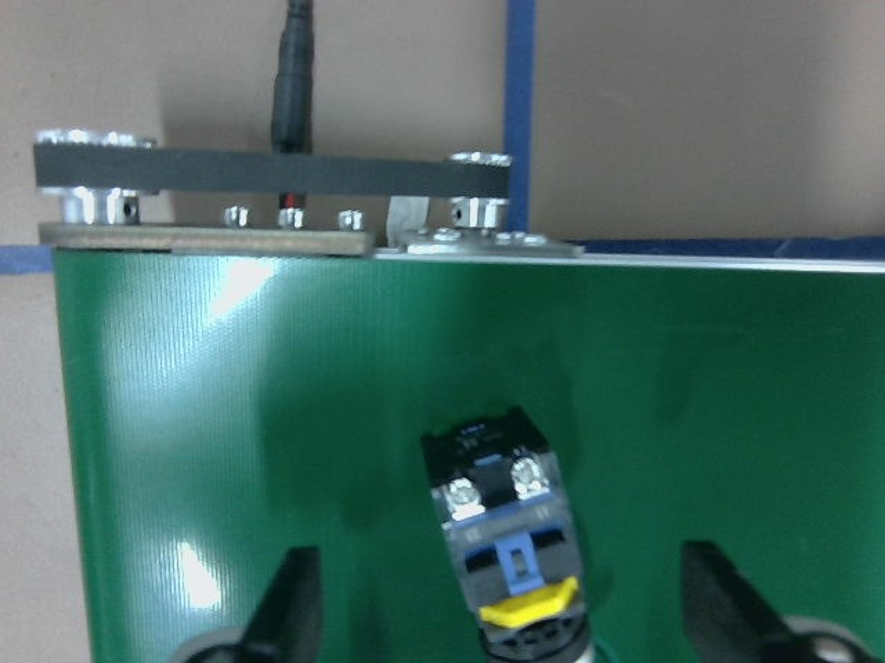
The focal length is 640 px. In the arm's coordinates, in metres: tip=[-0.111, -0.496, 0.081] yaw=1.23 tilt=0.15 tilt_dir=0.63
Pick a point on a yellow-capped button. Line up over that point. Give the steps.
Yellow-capped button: at (545, 601)
Going straight down, the gripper lands at: (496, 563)
Offset right in the picture ≈ 0.011 m
Offset up in the picture ≈ -0.009 m
Picture right, in the arm's axes = (cos(yaw), sin(yaw)) = (cos(1.23), sin(1.23)) = (0.334, 0.942)
Picture up, in the arm's axes = (-sin(yaw), cos(yaw)) = (-0.942, 0.334)
Move = offset right * picture right + offset up * picture up = 0.011 * (0.334, 0.942) + (-0.009) * (-0.942, 0.334) = (0.012, 0.007) m
Goal = tip + move = (-0.111, -0.496) + (0.012, 0.007) = (-0.099, -0.489) m
Length of the move = sqrt(0.012^2 + 0.007^2) = 0.014 m
Lined up before moving (within 0.02 m)? 0.014 < 0.02, so yes
